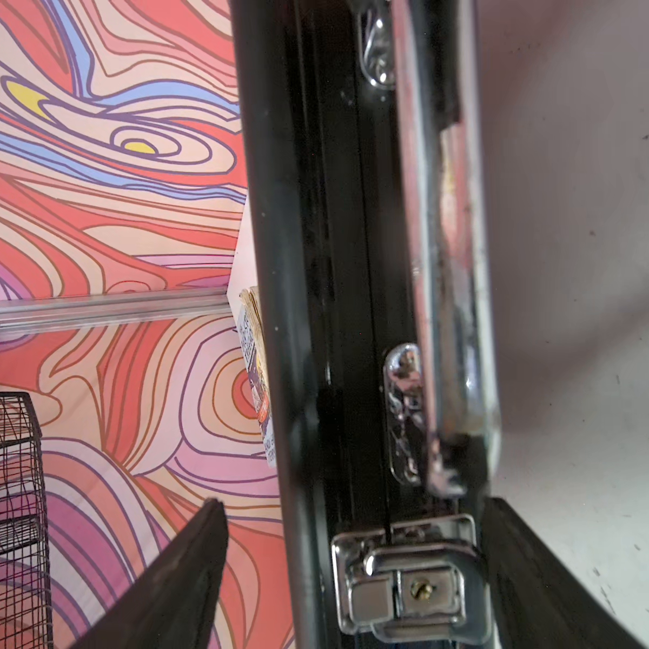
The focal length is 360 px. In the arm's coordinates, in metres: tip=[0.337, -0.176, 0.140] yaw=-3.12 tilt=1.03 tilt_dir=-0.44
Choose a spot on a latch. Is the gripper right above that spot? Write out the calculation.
Latch: at (409, 578)
Spot straight below the gripper: (345, 525)
Gap right in the image ≈ 0.017 m
Gap up in the image ≈ -0.005 m
Image right, in the arm's axes = (cos(yaw), sin(yaw)) = (cos(-3.12), sin(-3.12)) = (-1.000, -0.022)
Image up, in the arm's axes = (-sin(yaw), cos(yaw)) = (0.022, -1.000)
Move = gap right * image right + gap up * image up = 0.017 * (-1.000, -0.022) + (-0.005) * (0.022, -1.000) = (-0.017, 0.005) m
Goal = tip + move = (0.337, -0.176) + (-0.017, 0.005) = (0.320, -0.171) m
Distance to move = sqrt((-0.017)^2 + 0.005^2) = 0.018 m
Lined up (within 0.02 m)? 0.018 < 0.02, so yes
